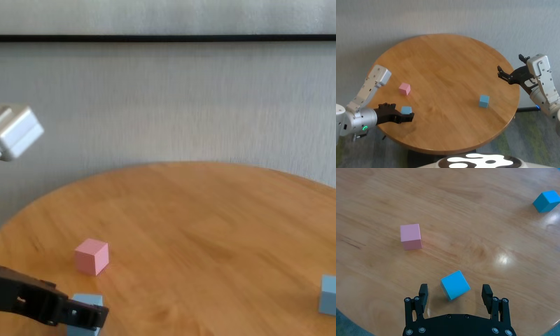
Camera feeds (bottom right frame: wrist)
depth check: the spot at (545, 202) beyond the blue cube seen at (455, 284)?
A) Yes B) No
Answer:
A
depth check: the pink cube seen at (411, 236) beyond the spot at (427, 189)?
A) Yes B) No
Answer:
B
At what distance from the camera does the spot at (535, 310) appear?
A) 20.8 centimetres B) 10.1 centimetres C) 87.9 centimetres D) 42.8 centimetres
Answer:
A
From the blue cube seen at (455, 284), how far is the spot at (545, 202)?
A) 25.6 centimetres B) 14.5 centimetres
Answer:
A
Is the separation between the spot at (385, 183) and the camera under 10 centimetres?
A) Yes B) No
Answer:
B
